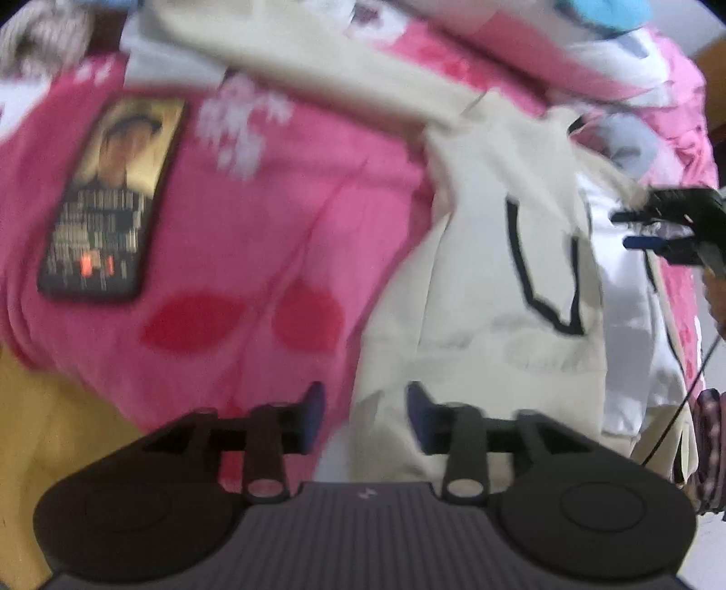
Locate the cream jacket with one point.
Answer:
(490, 281)

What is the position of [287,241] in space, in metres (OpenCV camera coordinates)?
(-0.050, -0.051, 0.213)

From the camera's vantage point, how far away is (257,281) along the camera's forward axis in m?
0.200

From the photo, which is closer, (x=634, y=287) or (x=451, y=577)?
(x=451, y=577)

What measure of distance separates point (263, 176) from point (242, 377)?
135 mm

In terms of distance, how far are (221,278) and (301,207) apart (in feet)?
0.244

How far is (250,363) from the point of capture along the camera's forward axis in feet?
0.616

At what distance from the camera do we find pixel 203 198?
19.5cm

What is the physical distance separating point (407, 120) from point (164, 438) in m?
0.299

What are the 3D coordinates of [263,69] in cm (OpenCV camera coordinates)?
(-9.2, -22.6, 23.7)

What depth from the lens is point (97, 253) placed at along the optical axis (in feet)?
0.515

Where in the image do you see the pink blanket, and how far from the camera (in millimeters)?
(272, 218), 212 millimeters

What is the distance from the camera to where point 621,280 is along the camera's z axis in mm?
384

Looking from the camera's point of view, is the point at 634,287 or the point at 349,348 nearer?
the point at 349,348

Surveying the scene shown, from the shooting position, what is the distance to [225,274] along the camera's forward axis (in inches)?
7.59

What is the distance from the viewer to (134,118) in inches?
7.19

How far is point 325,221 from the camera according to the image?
0.228m

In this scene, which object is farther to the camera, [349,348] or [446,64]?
[446,64]
